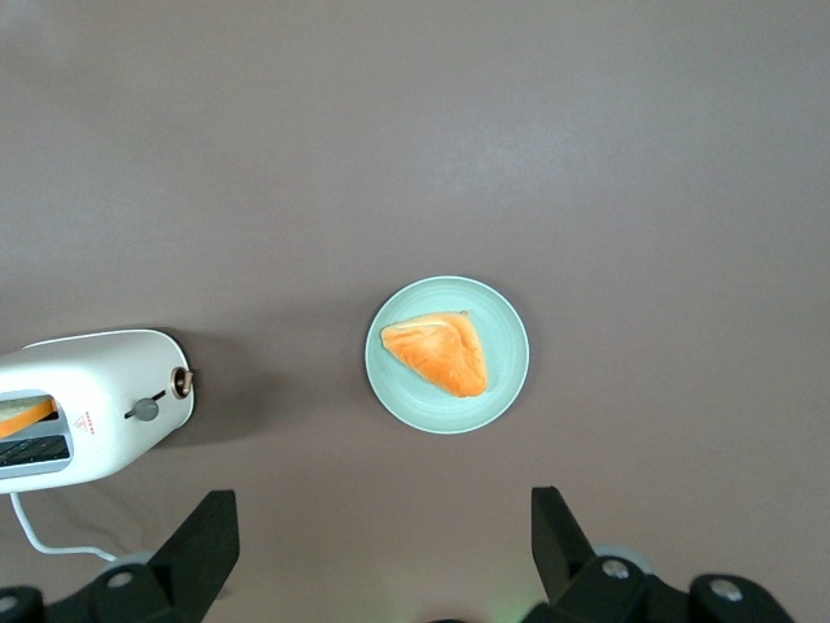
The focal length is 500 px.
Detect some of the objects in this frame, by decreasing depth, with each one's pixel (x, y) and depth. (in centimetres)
1. light green plate: [414, 401], 63.8 cm
2. triangular bread slice: [445, 349], 59.5 cm
3. white toaster: [116, 395], 49.7 cm

